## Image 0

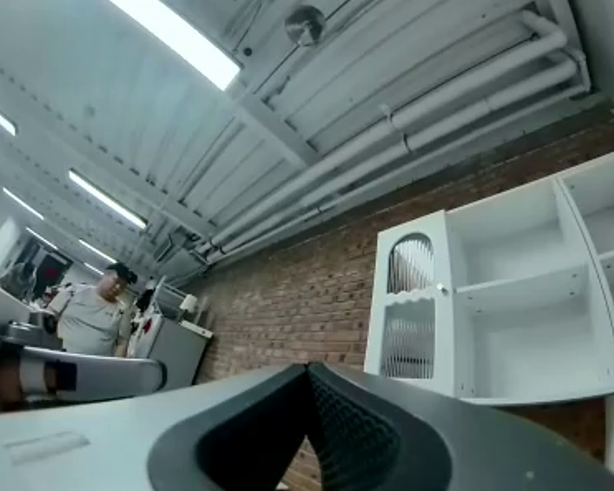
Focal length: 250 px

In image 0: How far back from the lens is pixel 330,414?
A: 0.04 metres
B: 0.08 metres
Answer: B
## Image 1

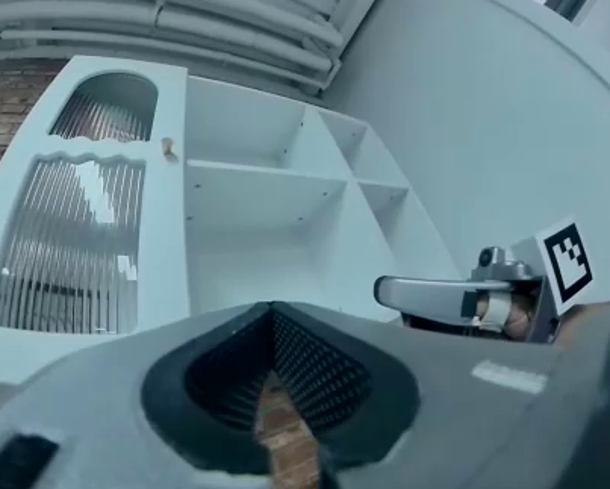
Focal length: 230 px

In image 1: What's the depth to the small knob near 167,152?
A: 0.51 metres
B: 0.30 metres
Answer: B
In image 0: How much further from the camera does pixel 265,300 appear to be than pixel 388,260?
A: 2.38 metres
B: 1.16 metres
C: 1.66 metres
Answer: B
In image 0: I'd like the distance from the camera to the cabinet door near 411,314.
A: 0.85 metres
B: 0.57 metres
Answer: A
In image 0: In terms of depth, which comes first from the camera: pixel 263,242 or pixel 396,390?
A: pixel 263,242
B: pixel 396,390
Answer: B
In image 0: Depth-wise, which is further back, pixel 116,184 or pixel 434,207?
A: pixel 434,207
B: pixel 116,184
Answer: B
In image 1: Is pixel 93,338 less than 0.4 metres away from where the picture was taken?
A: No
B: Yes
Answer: B
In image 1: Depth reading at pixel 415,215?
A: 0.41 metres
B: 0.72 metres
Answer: B
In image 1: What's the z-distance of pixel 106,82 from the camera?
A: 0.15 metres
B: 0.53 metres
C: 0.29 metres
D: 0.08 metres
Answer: C
